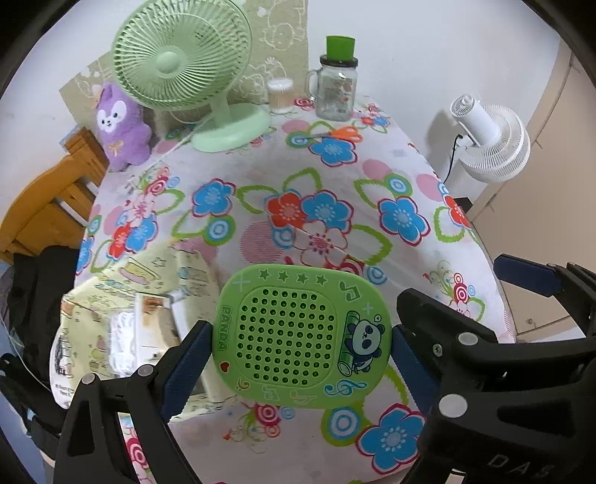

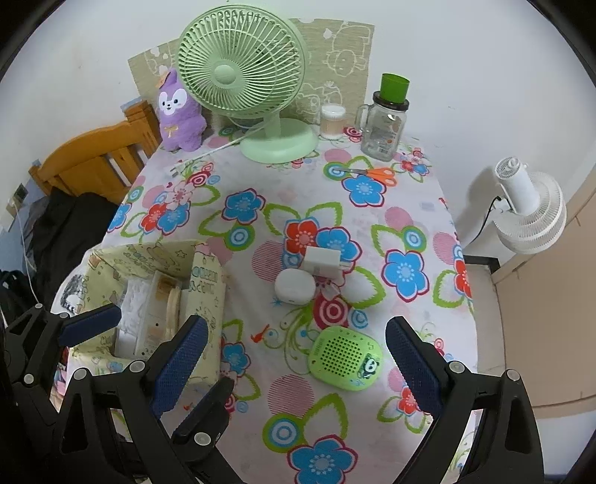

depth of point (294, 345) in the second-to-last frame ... 10.4 centimetres.
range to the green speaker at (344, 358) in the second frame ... 25.6 centimetres.
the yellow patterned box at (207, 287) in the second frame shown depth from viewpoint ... 23.9 centimetres.
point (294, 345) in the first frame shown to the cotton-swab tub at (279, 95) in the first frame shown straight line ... 48.0 centimetres.
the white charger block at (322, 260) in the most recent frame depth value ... 28.9 centimetres.
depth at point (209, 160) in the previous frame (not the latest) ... 37.1 centimetres.
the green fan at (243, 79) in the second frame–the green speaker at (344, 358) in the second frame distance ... 39.7 centimetres.
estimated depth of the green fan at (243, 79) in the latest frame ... 24.6 centimetres.
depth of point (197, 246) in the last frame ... 23.5 centimetres.
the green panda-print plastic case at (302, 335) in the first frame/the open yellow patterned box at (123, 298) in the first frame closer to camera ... The green panda-print plastic case.
